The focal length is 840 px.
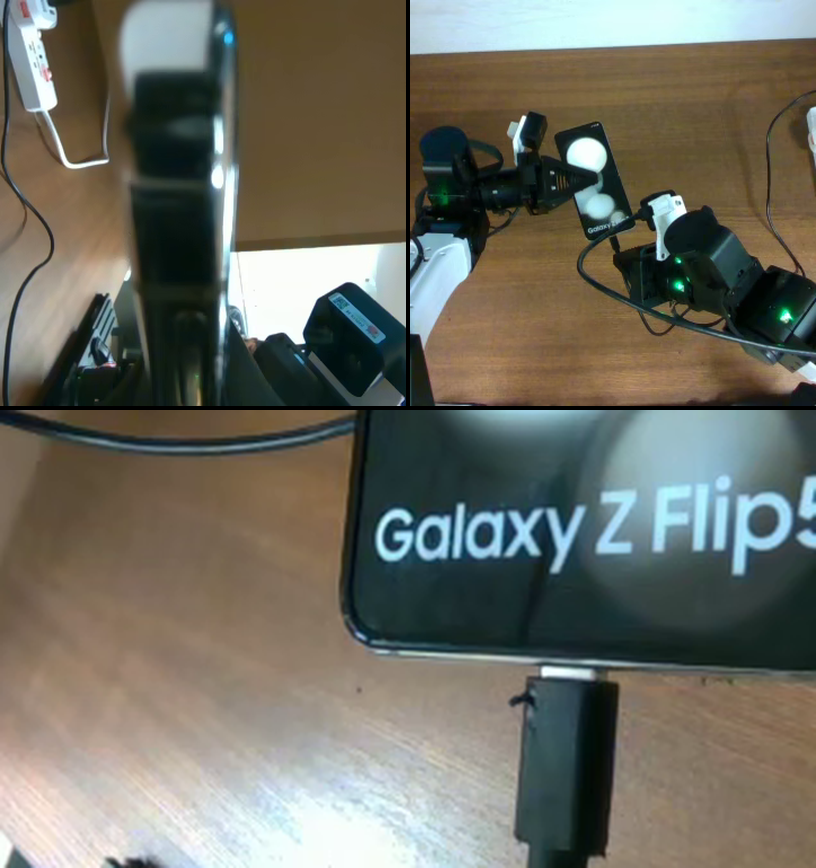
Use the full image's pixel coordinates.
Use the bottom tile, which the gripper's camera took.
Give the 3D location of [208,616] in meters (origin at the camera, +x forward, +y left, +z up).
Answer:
(0.586, 0.128, 0.016)

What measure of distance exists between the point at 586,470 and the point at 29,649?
0.740 meters

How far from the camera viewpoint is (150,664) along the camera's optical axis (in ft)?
2.034

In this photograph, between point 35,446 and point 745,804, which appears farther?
point 35,446

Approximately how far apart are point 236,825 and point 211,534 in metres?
0.208

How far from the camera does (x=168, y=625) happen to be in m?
0.617

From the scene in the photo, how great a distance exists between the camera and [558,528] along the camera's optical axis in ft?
0.275

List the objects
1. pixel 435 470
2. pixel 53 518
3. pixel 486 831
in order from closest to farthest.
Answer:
1. pixel 435 470
2. pixel 486 831
3. pixel 53 518

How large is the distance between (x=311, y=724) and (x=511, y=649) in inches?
16.35

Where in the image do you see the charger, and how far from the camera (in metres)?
(573, 764), 0.088 metres

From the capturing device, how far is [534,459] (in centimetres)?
8.6

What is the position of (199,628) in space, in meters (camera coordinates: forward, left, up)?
(0.592, 0.135, 0.007)

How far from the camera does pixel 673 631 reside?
0.244ft

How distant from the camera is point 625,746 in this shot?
35.4 cm

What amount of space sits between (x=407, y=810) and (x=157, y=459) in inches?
15.32

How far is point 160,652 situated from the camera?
616 millimetres

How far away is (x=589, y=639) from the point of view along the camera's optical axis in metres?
0.080

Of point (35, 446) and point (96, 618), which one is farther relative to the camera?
point (35, 446)
